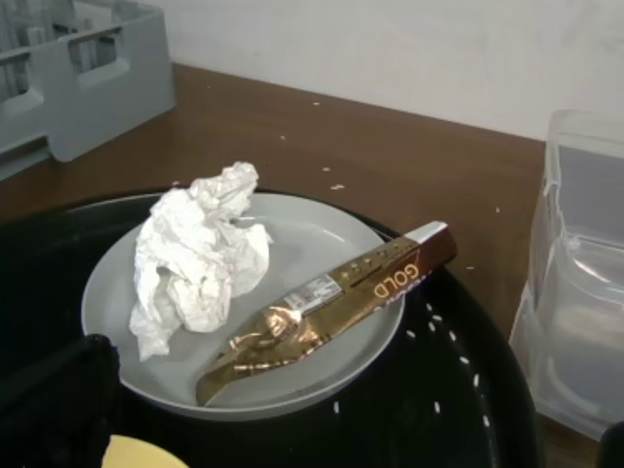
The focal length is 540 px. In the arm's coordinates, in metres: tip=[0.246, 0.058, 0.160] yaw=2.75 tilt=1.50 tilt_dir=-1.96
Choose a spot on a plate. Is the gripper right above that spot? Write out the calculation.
Plate: pixel (112, 306)
Going straight down, the gripper lands: below the image
Offset right in the image ≈ -0.138 m
Offset up in the image ≈ 0.166 m
Image right, in the arm's axes = (cos(yaw), sin(yaw)) = (cos(2.75), sin(2.75)) = (-0.924, 0.382)
Image up, in the arm's axes = (-sin(yaw), cos(yaw)) = (-0.382, -0.924)
Move = offset right * image right + offset up * image up = -0.138 * (-0.924, 0.382) + 0.166 * (-0.382, -0.924) = (0.064, -0.206) m
New position = tip + move = (0.246, 0.058) + (0.064, -0.206) = (0.310, -0.148) m
Distance to move = sqrt(0.064^2 + (-0.206)^2) = 0.216 m
Lined up (within 0.02 m)? 0.216 >= 0.02, so no
